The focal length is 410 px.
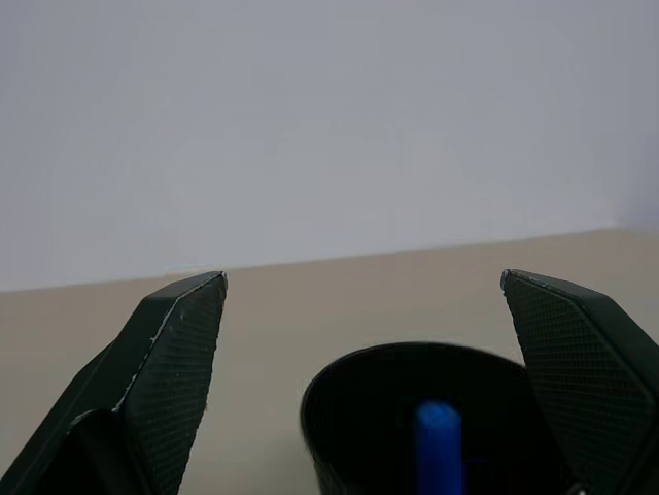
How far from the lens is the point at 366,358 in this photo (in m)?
0.196

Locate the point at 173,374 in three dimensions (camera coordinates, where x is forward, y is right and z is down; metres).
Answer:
(0.069, -0.027, 0.021)

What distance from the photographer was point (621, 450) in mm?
62

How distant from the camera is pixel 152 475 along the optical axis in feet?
0.205

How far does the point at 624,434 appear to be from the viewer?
0.061 m

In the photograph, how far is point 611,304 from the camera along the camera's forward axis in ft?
0.239

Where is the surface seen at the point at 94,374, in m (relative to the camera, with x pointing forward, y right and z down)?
(0.060, -0.035, 0.019)

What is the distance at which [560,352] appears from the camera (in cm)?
7.7

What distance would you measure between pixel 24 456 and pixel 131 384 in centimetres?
1.6

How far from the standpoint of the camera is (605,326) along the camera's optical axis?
6.8 cm

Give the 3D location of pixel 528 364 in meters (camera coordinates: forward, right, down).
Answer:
(0.091, 0.045, 0.026)

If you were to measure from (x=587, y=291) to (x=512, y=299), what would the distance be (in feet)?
0.071

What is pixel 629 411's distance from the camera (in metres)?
0.060

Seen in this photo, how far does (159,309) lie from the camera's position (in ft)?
0.233
